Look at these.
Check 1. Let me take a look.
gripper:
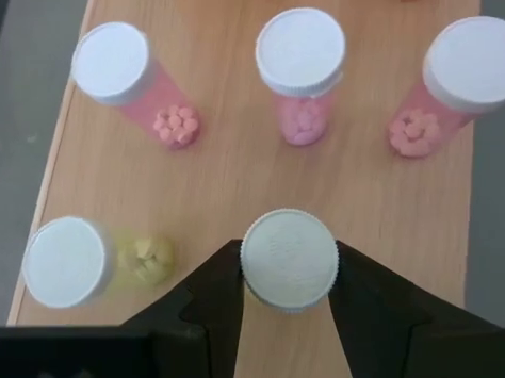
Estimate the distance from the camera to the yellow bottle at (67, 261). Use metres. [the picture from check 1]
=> 0.101 m
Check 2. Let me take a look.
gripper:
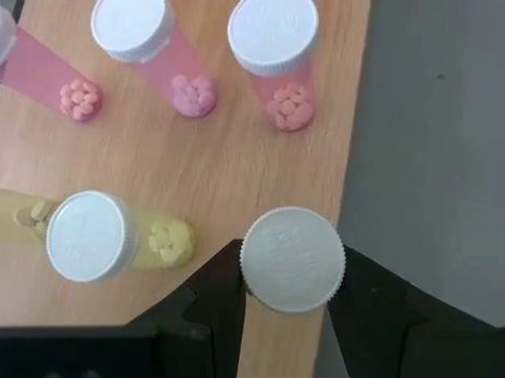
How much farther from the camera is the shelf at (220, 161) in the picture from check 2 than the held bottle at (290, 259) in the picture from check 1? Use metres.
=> 0.069 m
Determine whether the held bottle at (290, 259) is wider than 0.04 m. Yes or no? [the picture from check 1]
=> no
